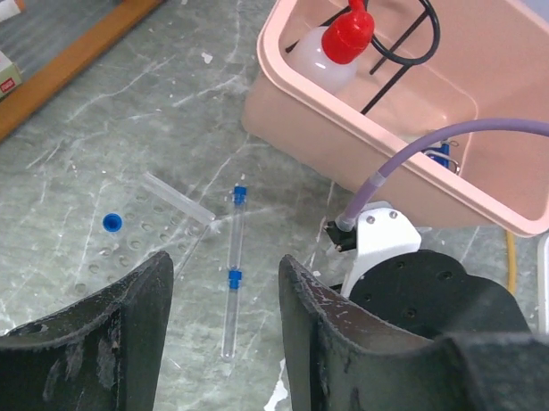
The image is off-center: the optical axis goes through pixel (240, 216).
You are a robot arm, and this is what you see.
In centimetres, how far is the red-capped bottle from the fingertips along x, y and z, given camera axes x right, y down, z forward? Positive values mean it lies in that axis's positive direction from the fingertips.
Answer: (7.3, -14.9, 17.0)
